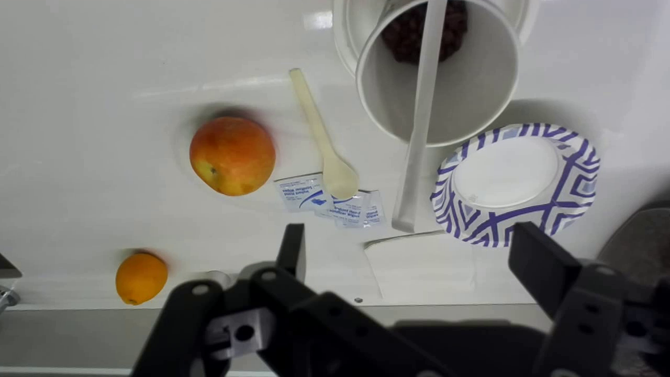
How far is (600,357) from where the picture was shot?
0.07m

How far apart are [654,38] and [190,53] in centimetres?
36.1

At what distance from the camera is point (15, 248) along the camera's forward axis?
1.813ft

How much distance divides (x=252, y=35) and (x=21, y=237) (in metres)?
0.47

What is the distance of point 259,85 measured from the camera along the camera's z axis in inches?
13.42

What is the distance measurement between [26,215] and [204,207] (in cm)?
25.0

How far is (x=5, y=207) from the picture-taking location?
1.611 feet

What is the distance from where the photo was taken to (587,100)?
1.050 ft

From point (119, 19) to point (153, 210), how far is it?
22.8 cm

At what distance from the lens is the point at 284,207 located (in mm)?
441

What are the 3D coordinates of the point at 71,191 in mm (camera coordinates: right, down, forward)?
(-318, 1, 459)

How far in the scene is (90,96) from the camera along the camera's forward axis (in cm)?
36.6

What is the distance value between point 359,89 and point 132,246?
444 mm

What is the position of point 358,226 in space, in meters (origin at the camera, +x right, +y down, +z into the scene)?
(0.023, 0.042, 0.449)

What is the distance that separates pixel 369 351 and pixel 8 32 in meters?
0.42

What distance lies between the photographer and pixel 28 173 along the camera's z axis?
0.45 m

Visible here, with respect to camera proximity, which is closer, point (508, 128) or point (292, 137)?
point (508, 128)

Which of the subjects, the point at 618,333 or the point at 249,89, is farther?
the point at 249,89

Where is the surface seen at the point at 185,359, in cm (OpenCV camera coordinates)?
(-3.3, 3.6, 8.2)

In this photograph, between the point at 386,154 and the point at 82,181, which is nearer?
the point at 386,154

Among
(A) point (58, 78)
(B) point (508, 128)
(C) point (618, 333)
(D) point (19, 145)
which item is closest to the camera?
(C) point (618, 333)

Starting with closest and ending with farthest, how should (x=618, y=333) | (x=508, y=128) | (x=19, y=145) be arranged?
(x=618, y=333) < (x=508, y=128) < (x=19, y=145)

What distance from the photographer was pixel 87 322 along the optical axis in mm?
633
